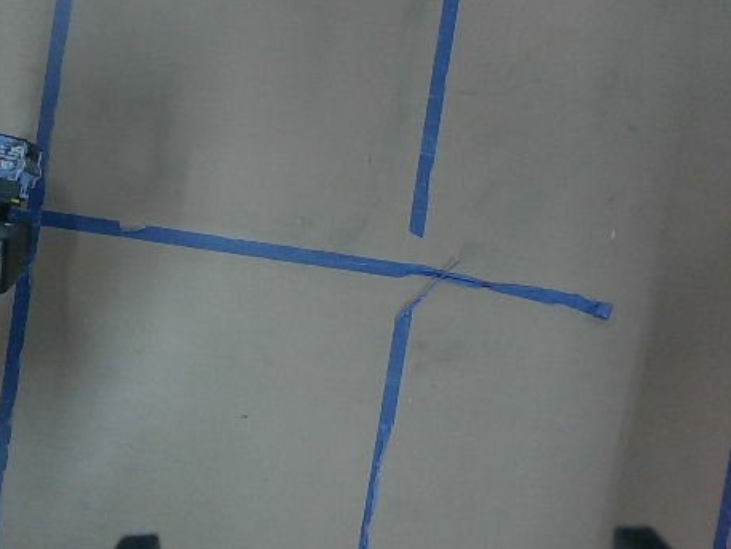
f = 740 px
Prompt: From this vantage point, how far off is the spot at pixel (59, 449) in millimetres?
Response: 466 millimeters

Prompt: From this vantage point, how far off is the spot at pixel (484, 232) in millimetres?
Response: 485 millimeters

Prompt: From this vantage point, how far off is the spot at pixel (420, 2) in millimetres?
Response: 475 millimeters

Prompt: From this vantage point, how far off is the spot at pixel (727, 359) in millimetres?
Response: 504 millimeters

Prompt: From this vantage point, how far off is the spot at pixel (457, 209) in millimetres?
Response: 483 millimeters

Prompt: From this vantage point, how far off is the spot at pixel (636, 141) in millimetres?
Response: 492 millimeters

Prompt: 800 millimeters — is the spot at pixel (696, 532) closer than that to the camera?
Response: yes

